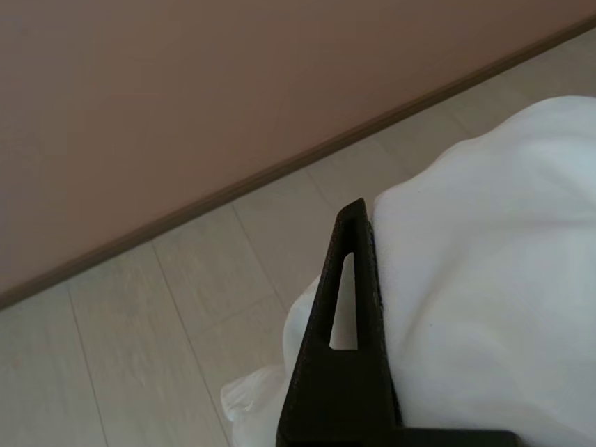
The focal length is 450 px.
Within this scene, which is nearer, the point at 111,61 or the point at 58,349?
the point at 111,61

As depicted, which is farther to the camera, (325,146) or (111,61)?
(325,146)

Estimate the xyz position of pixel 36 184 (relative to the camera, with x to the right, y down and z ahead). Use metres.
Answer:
(-0.436, -0.064, 0.798)

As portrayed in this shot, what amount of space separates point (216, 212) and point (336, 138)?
0.320 metres

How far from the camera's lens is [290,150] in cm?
100.4

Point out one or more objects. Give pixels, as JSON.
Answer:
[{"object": "duvet", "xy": [550, 255]}]

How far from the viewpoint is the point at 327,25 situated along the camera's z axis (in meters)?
0.805

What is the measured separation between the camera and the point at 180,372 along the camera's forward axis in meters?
0.866

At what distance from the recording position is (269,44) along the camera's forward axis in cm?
78.5

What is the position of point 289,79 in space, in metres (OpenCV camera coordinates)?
(-0.014, -0.268, 0.859)

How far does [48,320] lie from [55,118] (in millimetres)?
452

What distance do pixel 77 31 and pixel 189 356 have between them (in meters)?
0.573

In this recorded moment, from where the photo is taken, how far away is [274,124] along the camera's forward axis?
928mm

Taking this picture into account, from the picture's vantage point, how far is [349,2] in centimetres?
78.8

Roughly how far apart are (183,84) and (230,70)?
0.268ft

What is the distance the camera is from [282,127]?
945 millimetres

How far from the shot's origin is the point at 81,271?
99.8cm

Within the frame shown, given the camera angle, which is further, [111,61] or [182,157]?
[182,157]
